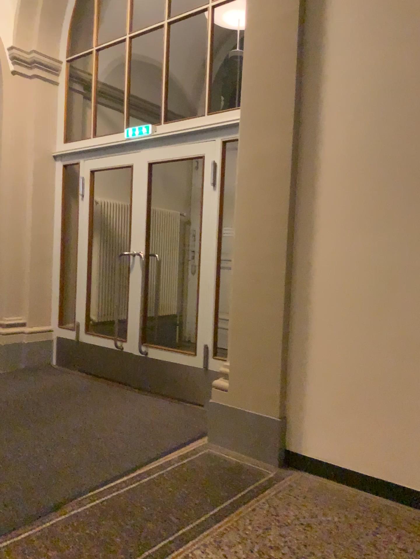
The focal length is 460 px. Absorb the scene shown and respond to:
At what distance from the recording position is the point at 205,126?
3.80 metres

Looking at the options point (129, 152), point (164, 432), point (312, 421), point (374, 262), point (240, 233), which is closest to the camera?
point (374, 262)

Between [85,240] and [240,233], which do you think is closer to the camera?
[240,233]

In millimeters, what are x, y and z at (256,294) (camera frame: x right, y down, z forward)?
(290, 133, 2877)

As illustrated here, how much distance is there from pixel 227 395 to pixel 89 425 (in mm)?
1012

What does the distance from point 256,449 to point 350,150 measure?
6.10 feet

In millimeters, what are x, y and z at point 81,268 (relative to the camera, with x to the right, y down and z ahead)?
(-1313, -49, 4758)

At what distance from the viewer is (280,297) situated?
2.82 meters

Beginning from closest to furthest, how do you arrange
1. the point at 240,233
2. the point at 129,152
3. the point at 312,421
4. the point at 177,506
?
the point at 177,506, the point at 312,421, the point at 240,233, the point at 129,152

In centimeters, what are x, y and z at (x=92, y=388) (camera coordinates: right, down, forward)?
(-104, 102, 412)

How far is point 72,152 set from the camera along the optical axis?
15.9 feet

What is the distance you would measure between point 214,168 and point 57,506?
8.57 feet

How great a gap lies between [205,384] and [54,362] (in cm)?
185

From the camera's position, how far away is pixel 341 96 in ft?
8.56

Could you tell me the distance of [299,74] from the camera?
2748mm

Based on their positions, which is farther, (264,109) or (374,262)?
(264,109)

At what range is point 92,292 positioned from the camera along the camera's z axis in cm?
482

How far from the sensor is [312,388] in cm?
272

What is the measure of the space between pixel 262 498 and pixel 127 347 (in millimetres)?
2288

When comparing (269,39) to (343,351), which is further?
(269,39)

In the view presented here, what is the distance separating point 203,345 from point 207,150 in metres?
1.61

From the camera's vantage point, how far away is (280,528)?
2.12m

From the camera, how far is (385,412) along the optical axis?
246cm
